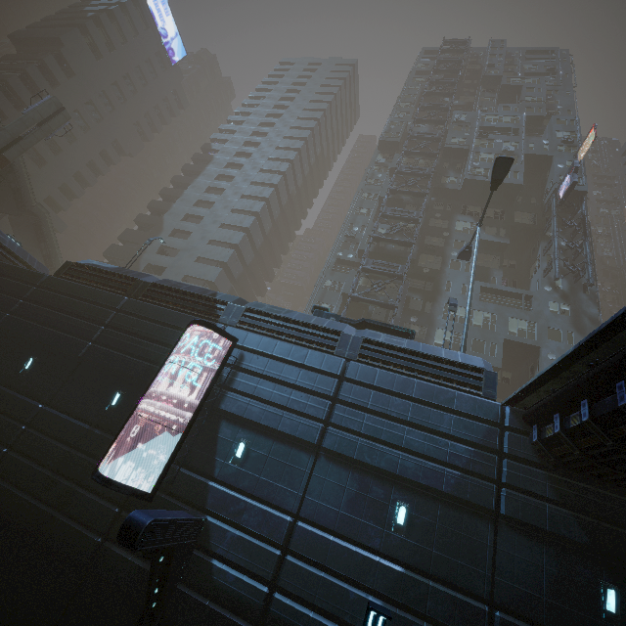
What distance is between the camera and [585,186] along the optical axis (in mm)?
32781

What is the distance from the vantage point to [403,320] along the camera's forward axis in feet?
98.6

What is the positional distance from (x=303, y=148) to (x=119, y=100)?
1273 inches

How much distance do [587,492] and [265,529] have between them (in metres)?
10.3

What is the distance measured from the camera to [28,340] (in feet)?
52.2

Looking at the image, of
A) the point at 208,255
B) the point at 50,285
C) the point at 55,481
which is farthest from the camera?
the point at 208,255

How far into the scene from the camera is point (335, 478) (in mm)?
11000

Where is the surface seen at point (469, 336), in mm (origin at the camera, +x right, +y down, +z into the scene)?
(14224, 2171, 28359)

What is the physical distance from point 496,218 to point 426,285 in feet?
40.6

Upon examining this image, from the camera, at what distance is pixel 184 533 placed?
31.0 feet

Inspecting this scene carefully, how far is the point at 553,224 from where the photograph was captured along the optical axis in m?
31.6

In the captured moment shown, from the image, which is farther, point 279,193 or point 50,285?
point 279,193

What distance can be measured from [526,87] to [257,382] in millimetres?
61595

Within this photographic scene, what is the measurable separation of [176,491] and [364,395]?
301 inches

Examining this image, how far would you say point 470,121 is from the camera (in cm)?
4166

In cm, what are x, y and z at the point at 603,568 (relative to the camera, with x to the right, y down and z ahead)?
(836, 735, 899)

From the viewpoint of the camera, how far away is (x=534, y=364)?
1088 inches

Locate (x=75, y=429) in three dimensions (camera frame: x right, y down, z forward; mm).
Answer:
(-9727, 4793, 12836)

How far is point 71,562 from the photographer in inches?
415

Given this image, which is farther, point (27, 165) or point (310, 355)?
point (27, 165)

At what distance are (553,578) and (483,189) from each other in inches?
1454

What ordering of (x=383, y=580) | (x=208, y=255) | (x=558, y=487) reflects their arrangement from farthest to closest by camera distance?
(x=208, y=255)
(x=558, y=487)
(x=383, y=580)

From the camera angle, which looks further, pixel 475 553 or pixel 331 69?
pixel 331 69
